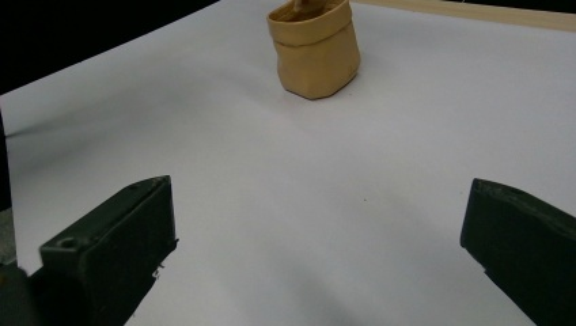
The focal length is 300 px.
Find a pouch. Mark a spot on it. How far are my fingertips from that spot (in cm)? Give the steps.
Where the fingertips would meet: pixel (310, 180), depth ≈ 11.2 cm
Pouch: pixel (314, 46), depth ≈ 25.3 cm
Forward = object depth - fingertip depth = 25.3 - 11.2 = 14.1 cm
Right of the fingertips ≈ 1.4 cm
Down from the fingertips ≈ -10.6 cm
Straight-line distance = √(forward² + right² + down²) = √(14.1² + 1.4² + (-10.6)²) = 17.7 cm
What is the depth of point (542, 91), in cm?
24.0
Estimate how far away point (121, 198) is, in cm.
7.3
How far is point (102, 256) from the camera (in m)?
0.059
